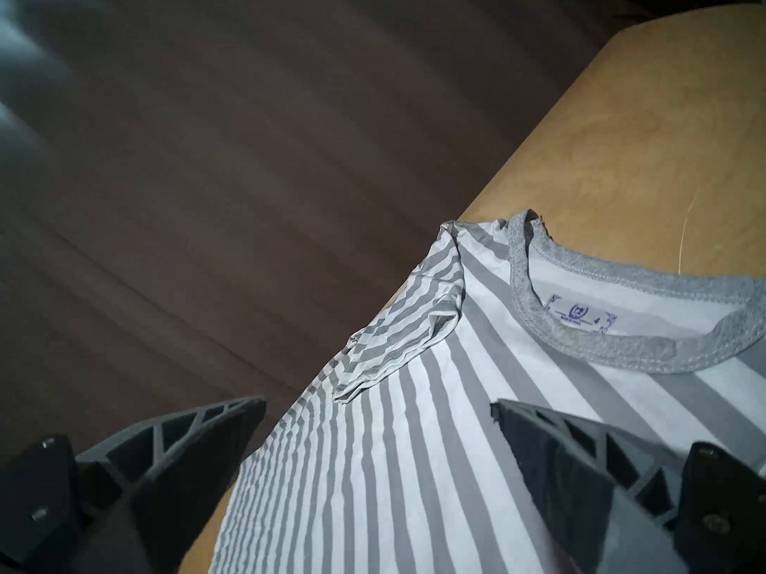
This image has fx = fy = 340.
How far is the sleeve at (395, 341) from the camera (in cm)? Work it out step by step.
Physical size ≈ 20.7 cm
Edges: (346, 402), (460, 261)
Apparent size = √((460 - 346)² + (402 - 261)²) = 181 px
Depth = focal length × physical size / apparent size = 340 × 20.7 / 181 = 38.9 cm
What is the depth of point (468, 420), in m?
0.227
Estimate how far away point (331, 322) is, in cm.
108.9
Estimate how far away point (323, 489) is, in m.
0.330
